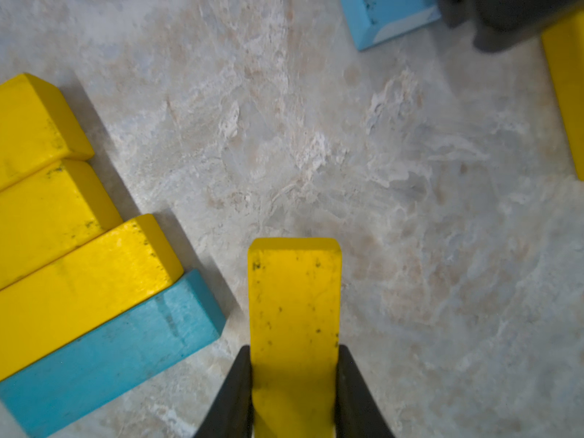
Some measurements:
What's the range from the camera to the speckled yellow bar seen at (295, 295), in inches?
Around 3.0 in.
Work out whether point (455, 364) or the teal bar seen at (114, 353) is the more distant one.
That would be point (455, 364).
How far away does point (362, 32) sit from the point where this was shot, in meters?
Depth: 0.102 m.
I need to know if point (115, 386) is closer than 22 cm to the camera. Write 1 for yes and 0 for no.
1
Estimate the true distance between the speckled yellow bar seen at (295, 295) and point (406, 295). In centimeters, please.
Straight line: 8.1 cm.
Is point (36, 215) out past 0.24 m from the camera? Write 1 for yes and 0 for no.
0
